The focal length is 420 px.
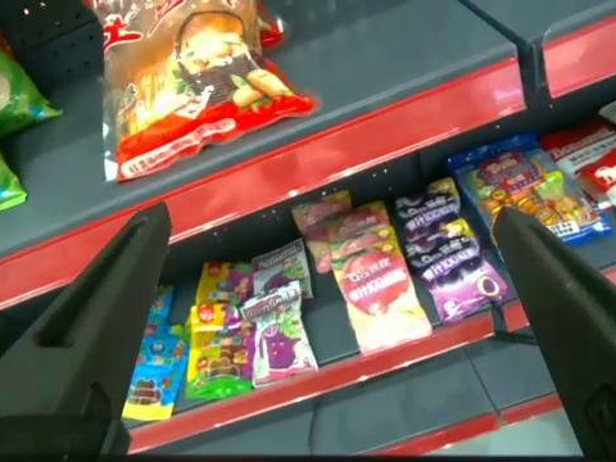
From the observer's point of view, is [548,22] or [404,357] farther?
[404,357]

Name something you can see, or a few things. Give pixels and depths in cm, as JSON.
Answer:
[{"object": "flat sweet packets", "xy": [375, 277], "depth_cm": 68.0}]

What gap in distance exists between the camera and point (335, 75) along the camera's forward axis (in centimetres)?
37.3

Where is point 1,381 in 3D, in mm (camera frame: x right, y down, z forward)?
(-51, 25, 69)

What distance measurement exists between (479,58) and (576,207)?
45.1 centimetres

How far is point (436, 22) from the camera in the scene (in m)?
0.379

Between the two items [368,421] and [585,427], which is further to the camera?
[368,421]

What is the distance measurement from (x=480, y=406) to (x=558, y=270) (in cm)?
95.0

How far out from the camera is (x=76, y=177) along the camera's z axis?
1.311ft

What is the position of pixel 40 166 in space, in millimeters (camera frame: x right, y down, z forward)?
(-275, -66, 437)

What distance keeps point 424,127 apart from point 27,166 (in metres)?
0.401

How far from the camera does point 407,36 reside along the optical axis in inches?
14.93

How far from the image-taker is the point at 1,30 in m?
0.503

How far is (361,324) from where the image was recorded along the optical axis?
66.6 cm

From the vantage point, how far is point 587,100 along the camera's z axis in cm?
77.8

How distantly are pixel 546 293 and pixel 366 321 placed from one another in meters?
0.580

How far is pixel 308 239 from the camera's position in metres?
0.804

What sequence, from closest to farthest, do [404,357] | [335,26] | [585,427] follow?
[585,427], [335,26], [404,357]
